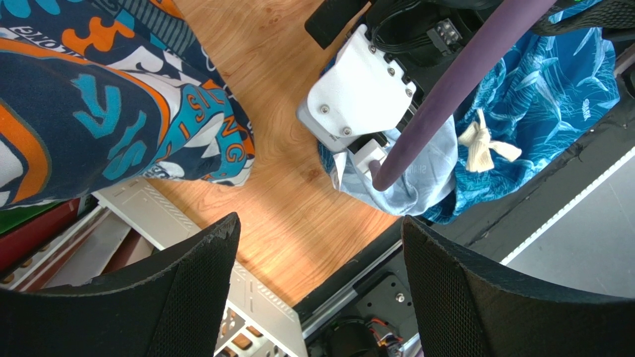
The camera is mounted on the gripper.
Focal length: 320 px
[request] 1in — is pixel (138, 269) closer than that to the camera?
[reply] no
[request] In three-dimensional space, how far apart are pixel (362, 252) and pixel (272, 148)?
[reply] 6.9in
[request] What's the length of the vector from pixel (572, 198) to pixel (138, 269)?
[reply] 21.7in
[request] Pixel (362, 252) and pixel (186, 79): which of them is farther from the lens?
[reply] pixel (362, 252)
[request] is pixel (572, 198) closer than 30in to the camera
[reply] yes
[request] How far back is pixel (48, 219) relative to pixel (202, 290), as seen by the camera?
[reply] 4.0in
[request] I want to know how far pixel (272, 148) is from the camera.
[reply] 14.1in
